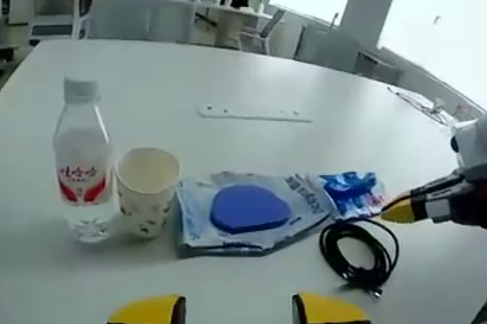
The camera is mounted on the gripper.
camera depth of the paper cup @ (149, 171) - 29.7 cm
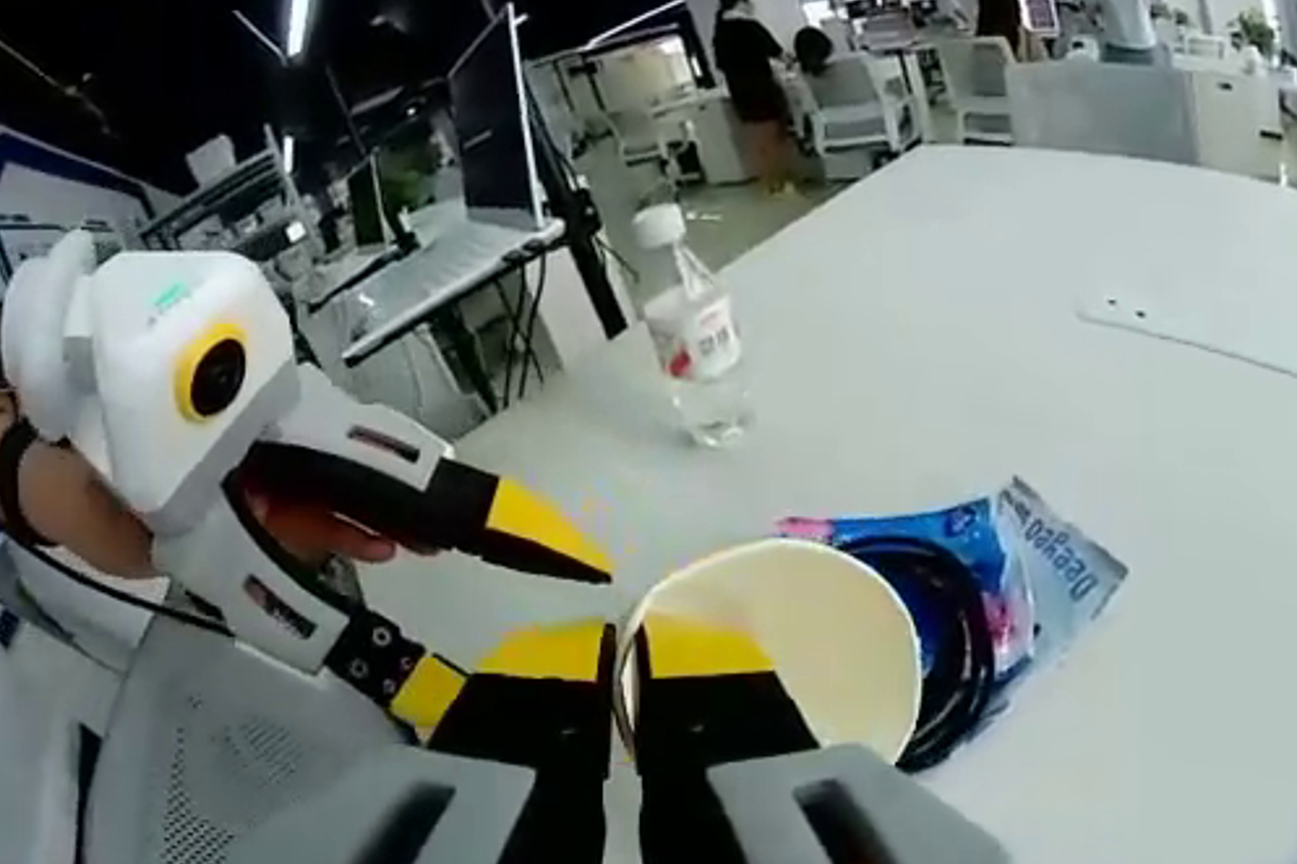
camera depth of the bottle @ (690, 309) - 34.5 cm
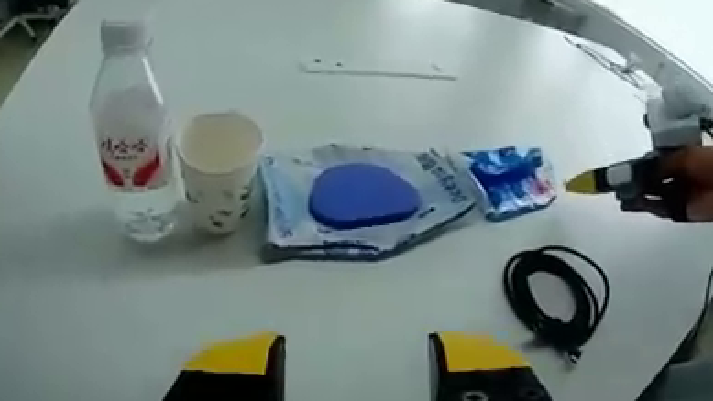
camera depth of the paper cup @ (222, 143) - 28.6 cm
